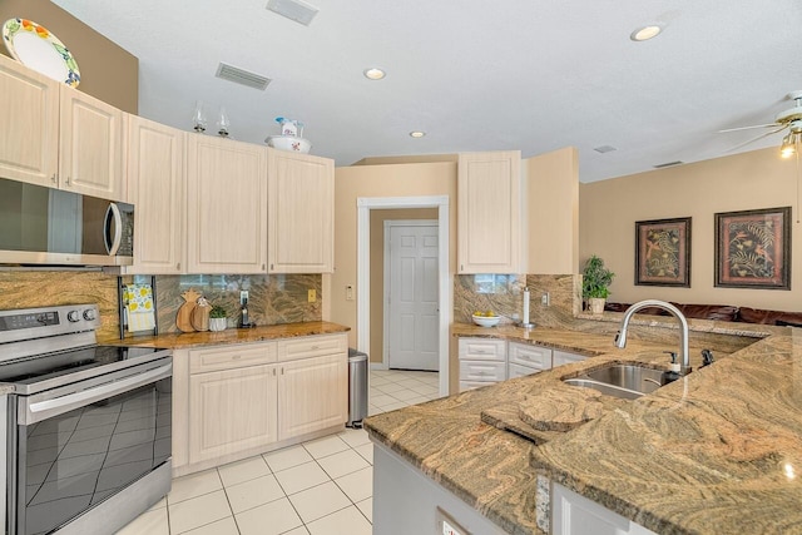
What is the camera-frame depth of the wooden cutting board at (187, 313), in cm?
296.7
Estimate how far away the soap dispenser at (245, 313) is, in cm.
324.6
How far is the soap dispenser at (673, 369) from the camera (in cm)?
183.6
